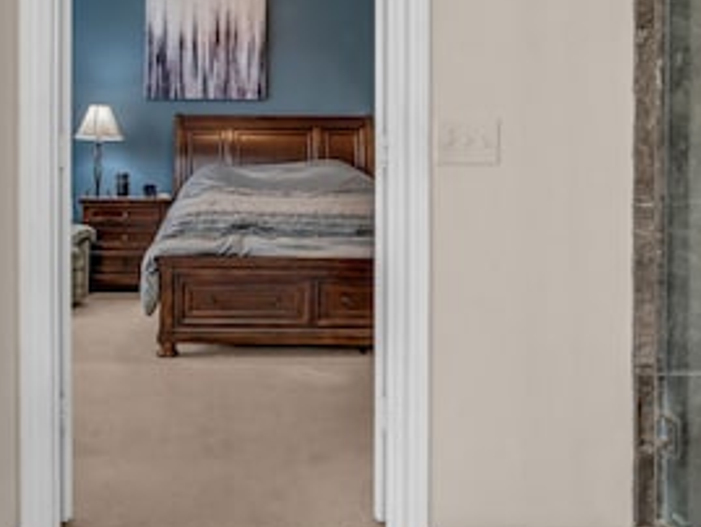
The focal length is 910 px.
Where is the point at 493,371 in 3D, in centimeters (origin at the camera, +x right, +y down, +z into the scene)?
(35, 27, 247)

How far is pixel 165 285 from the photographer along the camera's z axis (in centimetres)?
448

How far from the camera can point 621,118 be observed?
245 cm

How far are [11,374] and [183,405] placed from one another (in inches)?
60.9

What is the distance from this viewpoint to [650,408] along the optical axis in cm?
252

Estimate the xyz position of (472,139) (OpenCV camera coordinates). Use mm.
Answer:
(305, -320, 2384)

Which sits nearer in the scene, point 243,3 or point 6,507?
point 6,507

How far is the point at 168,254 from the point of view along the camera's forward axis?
447 centimetres

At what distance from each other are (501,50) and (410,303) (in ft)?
2.25

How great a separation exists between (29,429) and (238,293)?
2263mm

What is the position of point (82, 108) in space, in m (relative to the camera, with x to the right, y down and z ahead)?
(-2.03, -1.17, 6.66)

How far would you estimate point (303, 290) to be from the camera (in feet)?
14.9

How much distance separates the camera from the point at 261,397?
3.90 metres

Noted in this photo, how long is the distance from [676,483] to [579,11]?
47.8 inches

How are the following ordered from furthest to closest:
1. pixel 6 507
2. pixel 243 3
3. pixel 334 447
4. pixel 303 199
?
pixel 243 3 → pixel 303 199 → pixel 334 447 → pixel 6 507

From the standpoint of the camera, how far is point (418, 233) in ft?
7.83

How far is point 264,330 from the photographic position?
4.56 m

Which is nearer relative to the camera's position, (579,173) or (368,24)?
(579,173)

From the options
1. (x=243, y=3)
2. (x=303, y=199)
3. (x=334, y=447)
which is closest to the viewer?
(x=334, y=447)

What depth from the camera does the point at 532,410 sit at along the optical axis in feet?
8.18

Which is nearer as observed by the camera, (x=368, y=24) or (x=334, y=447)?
(x=334, y=447)

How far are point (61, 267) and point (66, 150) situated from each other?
33 cm

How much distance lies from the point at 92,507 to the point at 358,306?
2.09 meters
